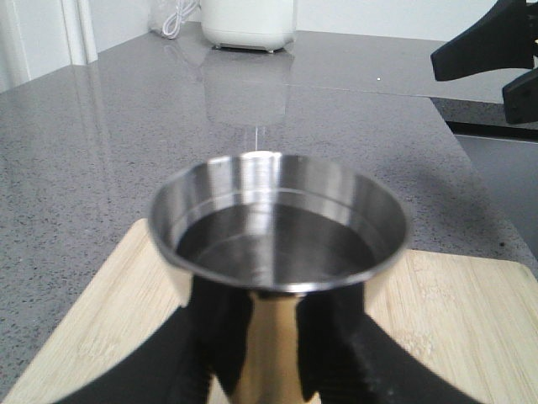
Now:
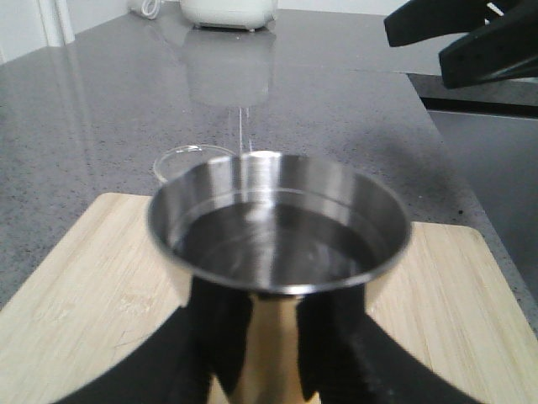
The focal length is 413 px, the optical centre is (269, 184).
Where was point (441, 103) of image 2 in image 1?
[467, 127]
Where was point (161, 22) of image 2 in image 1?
[181, 42]
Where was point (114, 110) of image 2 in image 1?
[142, 131]
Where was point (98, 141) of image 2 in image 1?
[128, 163]
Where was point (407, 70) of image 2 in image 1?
[430, 94]
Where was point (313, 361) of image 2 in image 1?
on the gripper
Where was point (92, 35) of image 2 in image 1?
[115, 54]
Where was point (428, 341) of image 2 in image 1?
[491, 388]
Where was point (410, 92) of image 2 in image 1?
[436, 116]
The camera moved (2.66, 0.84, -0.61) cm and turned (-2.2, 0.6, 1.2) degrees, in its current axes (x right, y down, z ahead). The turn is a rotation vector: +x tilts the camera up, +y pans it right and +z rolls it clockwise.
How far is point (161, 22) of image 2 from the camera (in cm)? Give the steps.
Same point in image 1: (181, 42)
Lens distortion: small
Without the rotation = (181, 42) rotated by (2.2, -0.6, -1.2) degrees = (172, 26)
Disparity in x = 172 − 161 = 11 px
Pixels from centre = 172 − 269 = -97 px
Depth = (focal length × move right − pixels from centre × move ahead) / disparity = (413 × 2.66 − (-97) × (-0.61)) / 11 = (1098.58 − 59.17) / 11 = 1039.41 / 11 = 94.5 cm
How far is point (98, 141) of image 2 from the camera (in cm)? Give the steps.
Same point in image 1: (128, 163)
Lens distortion: small
Without the rotation = (128, 163) rotated by (2.2, -0.6, -1.2) degrees = (122, 150)
Disparity in x = 122 − 98 = 24 px
Pixels from centre = 122 − 269 = -147 px
Depth = (focal length × move right − pixels from centre × move ahead) / disparity = (413 × 2.66 − (-147) × (-0.61)) / 24 = (1098.58 − 89.67) / 24 = 1008.91 / 24 = 42.0 cm
